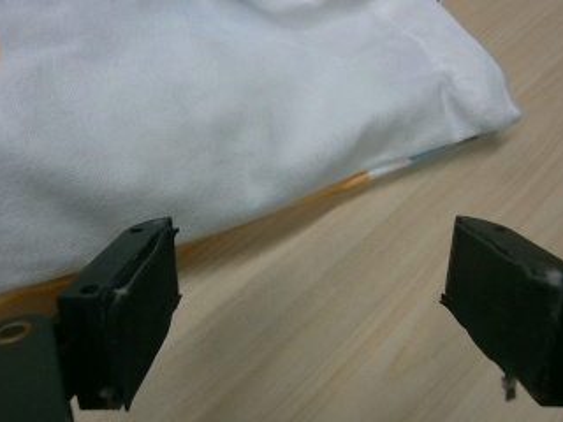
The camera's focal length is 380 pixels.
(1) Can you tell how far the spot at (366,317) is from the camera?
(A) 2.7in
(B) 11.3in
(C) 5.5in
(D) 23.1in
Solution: C
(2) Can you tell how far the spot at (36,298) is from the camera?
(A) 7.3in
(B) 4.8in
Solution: B
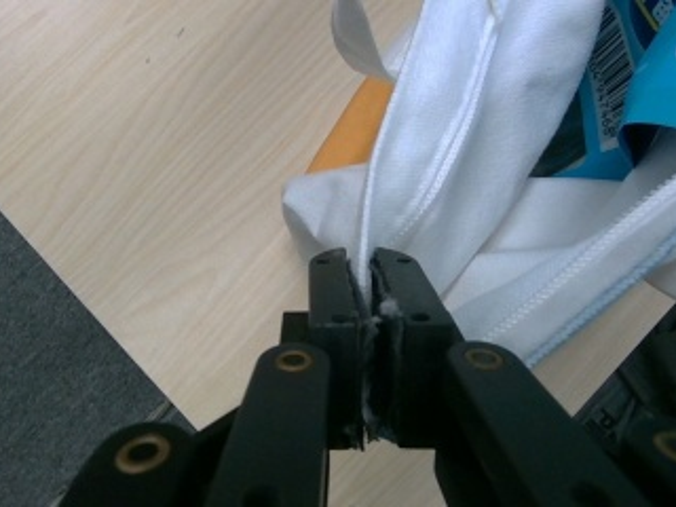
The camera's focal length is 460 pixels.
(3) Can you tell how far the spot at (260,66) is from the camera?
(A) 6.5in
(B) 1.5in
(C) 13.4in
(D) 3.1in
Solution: C
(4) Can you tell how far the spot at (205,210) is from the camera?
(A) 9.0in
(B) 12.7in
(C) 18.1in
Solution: B
